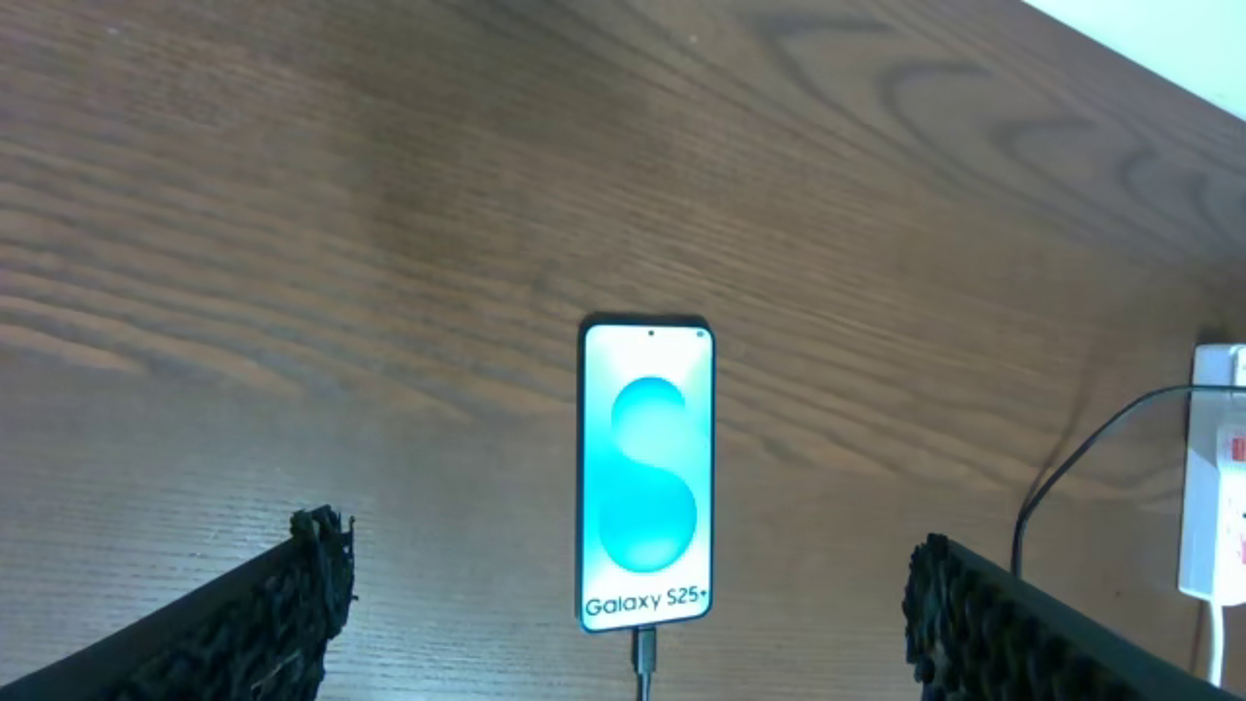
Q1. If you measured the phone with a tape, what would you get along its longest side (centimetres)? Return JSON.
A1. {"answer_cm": 16.1}

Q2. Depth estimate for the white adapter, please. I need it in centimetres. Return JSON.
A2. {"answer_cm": 49.5}

